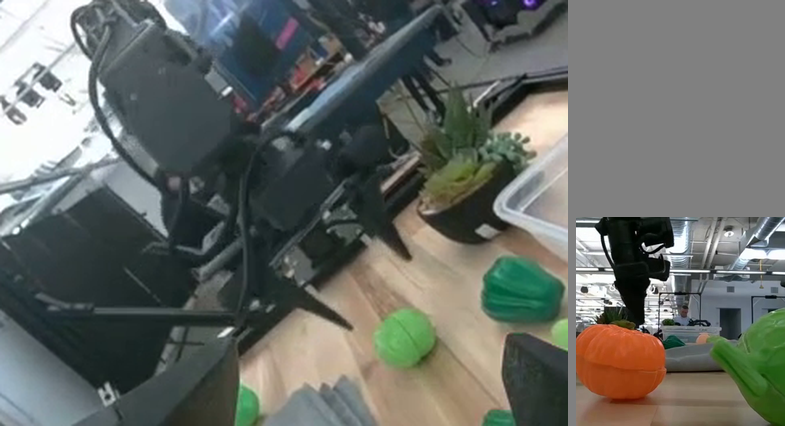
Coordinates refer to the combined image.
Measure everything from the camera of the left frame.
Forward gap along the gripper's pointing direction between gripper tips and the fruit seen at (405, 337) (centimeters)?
27.9 centimeters
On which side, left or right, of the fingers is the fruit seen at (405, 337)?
right
